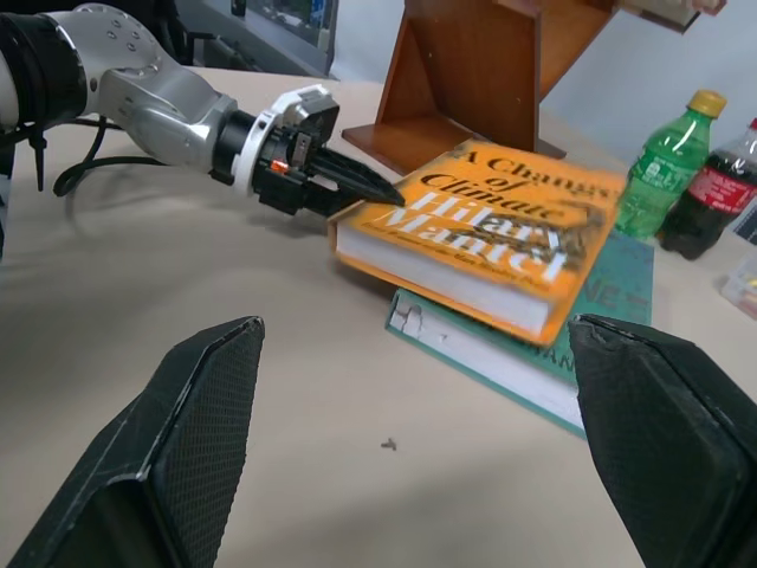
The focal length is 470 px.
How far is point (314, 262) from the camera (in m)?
0.363
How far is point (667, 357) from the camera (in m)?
0.072
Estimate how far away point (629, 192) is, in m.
0.505
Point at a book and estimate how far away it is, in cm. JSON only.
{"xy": [500, 230], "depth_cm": 32.2}
